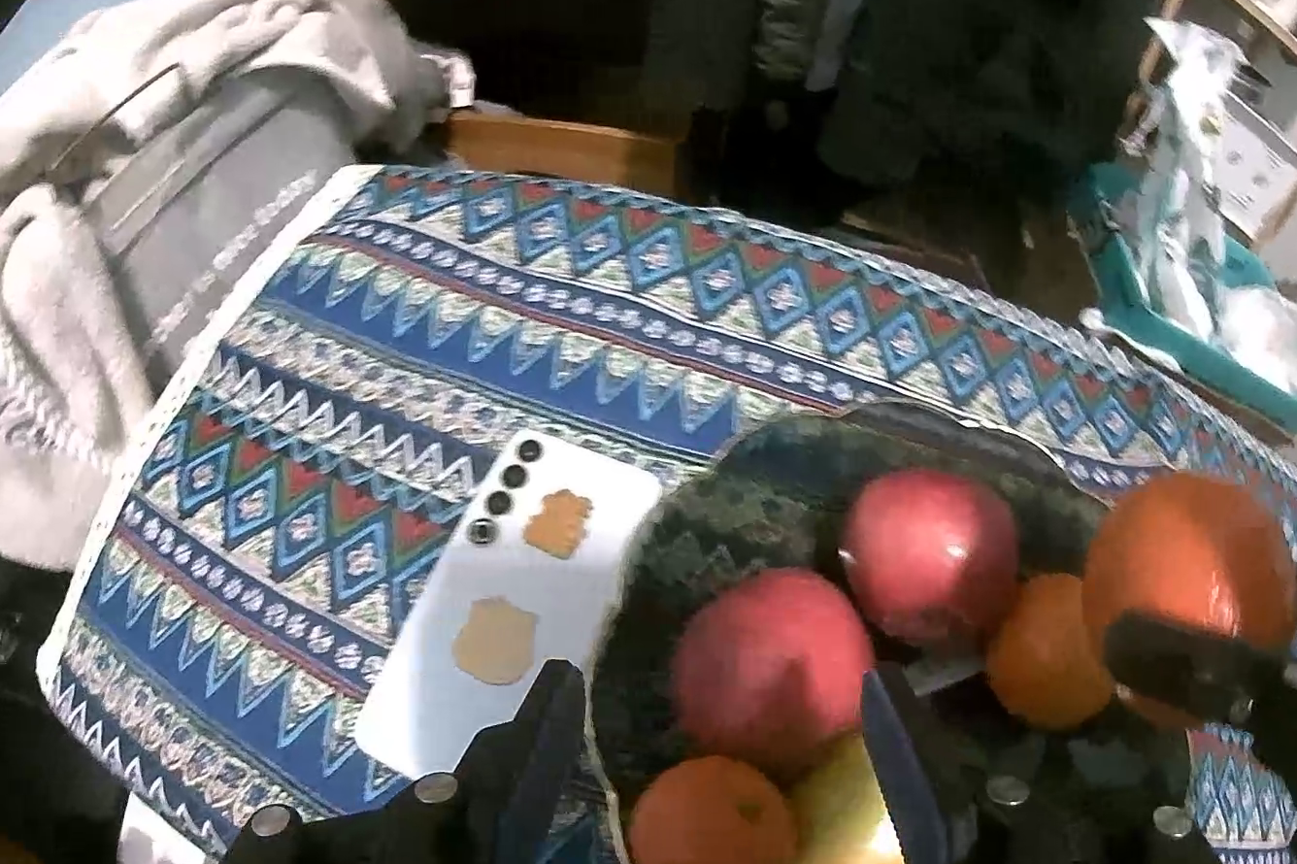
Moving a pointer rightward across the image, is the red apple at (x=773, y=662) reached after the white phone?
yes
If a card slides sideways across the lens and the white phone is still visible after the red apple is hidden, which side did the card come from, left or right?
right
